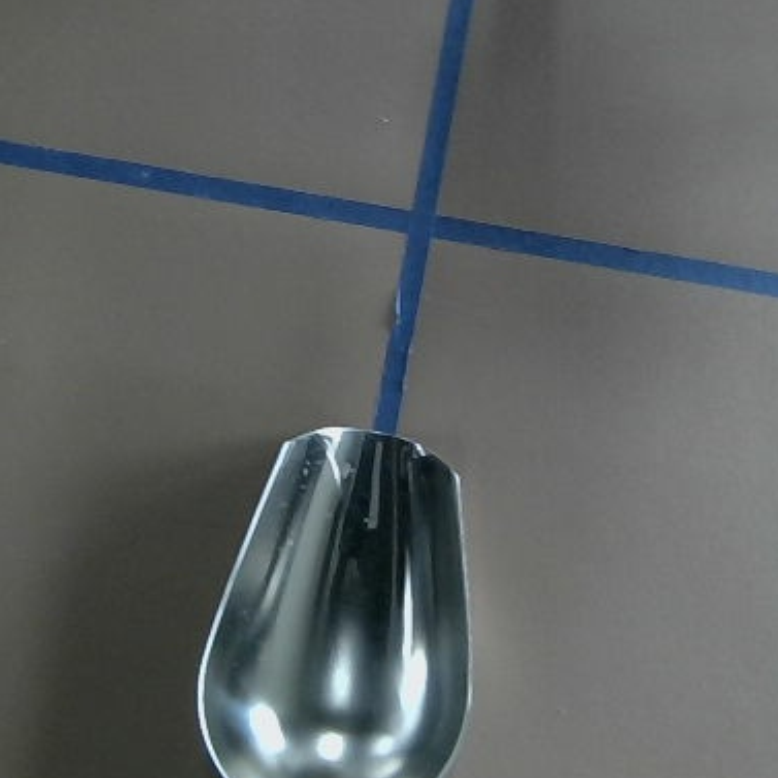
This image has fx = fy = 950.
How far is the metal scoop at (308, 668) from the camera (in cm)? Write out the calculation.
True size ≈ 9.9 cm
Edge pixels: (201, 668), (469, 668)
Size in the image = 469 - 201 = 268 px
Depth = focal length * true size / size in the image = 950 * 9.9 / 268 = 35.1 cm
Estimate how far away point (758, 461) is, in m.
0.397
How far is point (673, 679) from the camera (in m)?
0.388
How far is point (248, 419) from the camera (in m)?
0.398
